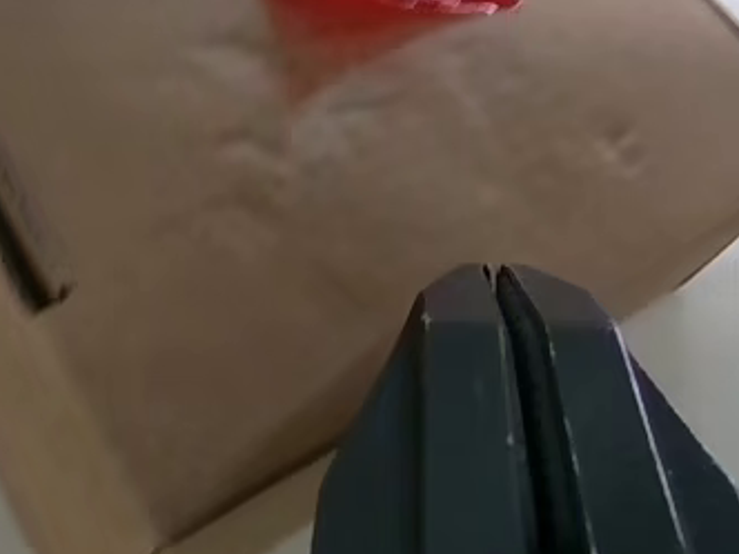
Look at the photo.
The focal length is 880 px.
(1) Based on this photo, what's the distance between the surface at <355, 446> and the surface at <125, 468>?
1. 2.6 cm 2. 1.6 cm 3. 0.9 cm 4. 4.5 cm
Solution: 1. 2.6 cm
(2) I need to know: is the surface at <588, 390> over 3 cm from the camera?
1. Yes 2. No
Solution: 1. Yes
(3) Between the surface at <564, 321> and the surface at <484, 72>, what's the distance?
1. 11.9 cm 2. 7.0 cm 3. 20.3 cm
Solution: 2. 7.0 cm
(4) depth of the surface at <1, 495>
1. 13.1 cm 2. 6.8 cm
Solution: 1. 13.1 cm
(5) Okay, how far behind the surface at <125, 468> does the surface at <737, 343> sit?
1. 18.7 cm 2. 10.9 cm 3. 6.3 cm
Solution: 2. 10.9 cm
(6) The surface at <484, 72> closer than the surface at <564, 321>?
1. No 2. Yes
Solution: 1. No
